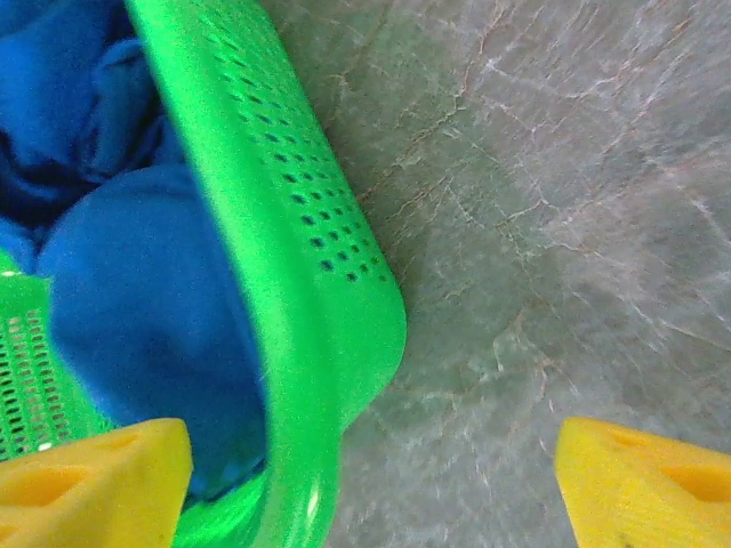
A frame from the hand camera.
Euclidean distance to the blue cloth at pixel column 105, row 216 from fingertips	12.9 centimetres
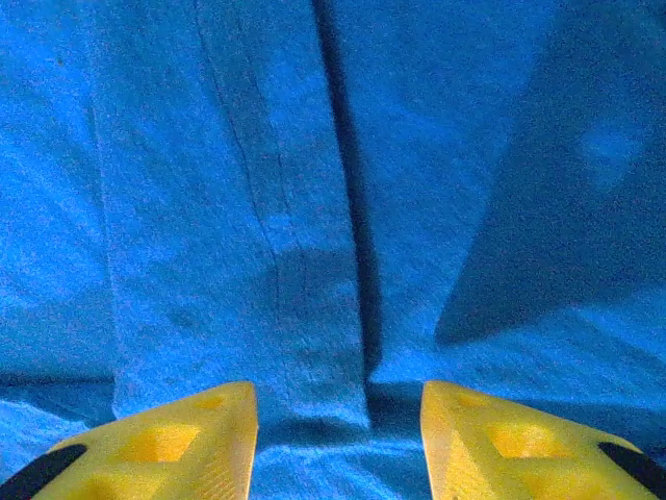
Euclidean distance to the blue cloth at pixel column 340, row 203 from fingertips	4.5 centimetres
